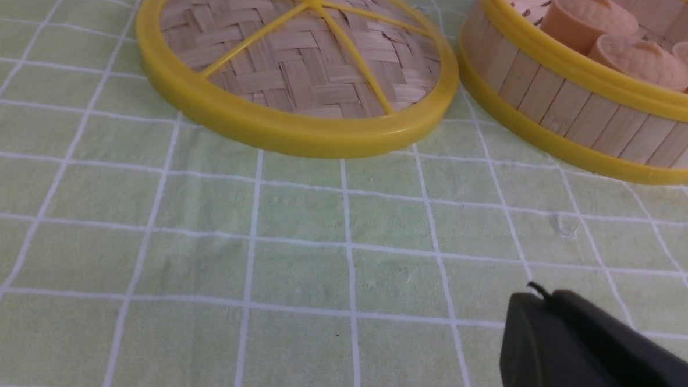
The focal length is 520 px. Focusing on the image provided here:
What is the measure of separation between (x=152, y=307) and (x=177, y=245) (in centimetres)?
3.4

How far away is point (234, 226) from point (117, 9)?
8.17 inches

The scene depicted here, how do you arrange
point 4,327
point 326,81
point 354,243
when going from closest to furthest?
1. point 4,327
2. point 354,243
3. point 326,81

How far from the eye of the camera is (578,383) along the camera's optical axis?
0.08m

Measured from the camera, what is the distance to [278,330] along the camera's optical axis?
0.725ft

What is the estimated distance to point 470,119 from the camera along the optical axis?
0.36m

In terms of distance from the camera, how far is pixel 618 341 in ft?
0.31

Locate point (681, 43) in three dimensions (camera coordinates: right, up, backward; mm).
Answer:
(227, 101, -358)

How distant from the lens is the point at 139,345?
20.4cm

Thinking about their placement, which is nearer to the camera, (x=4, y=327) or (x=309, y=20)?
(x=4, y=327)

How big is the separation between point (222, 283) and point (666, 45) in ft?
1.42

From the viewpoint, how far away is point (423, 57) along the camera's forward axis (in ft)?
1.20

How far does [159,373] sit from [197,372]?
1.4 centimetres

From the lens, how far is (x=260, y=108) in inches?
11.54

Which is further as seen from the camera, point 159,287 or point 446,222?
point 446,222

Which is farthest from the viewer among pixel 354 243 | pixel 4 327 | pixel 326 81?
pixel 326 81

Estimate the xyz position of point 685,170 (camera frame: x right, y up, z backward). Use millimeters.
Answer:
(226, 15, -352)

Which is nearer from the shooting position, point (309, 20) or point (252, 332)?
point (252, 332)

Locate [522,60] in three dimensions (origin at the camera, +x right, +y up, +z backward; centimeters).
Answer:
(11.4, 8.5, -33.9)

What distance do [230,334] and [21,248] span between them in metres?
0.10

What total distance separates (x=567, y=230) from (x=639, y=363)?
9.11 inches

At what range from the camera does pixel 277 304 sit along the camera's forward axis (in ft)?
0.75

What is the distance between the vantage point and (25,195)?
0.794 ft
